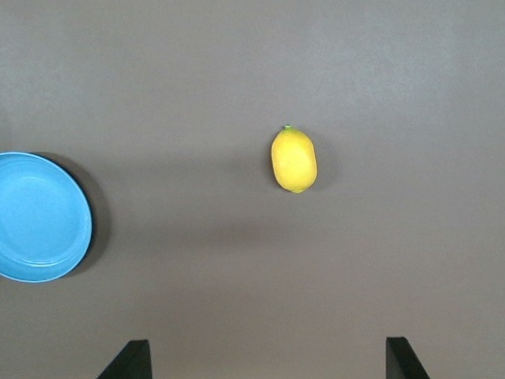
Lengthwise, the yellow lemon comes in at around 0.093 metres.
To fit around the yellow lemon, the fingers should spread 0.055 metres.
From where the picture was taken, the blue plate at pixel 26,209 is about 0.593 metres away.
